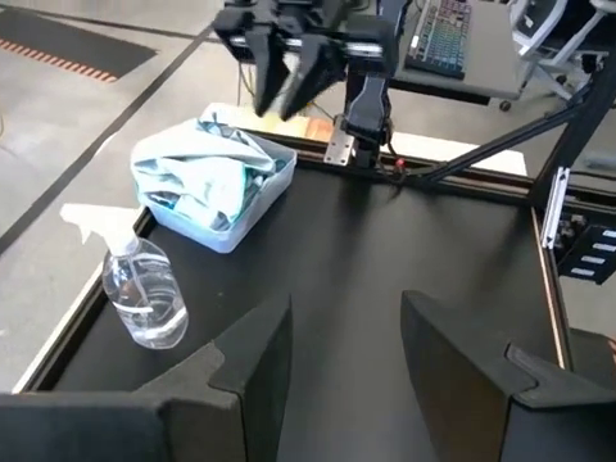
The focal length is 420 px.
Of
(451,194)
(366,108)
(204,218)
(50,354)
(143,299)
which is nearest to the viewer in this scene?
(143,299)

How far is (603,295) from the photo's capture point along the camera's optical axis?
177.8 cm

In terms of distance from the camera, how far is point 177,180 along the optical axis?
0.750 m

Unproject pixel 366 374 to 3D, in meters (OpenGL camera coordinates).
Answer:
(0.085, -0.209, -0.603)

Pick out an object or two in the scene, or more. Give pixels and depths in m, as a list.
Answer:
- blue towels (204, 180): 0.728 m

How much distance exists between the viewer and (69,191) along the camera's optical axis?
203.8 cm

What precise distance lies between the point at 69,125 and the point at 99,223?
7.683 feet

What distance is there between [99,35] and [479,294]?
347.7 centimetres

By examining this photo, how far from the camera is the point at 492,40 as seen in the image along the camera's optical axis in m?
1.228

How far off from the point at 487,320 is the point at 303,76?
1.648ft

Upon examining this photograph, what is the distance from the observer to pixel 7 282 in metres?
1.672

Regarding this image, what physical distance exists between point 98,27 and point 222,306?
11.239 ft

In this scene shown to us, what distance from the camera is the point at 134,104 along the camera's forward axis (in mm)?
2564

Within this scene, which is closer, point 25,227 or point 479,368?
point 479,368

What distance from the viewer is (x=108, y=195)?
2.027 meters

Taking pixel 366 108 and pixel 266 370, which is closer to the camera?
pixel 266 370

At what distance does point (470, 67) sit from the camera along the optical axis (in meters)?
1.113

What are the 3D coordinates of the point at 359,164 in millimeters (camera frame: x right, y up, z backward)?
(111, 141, -888)
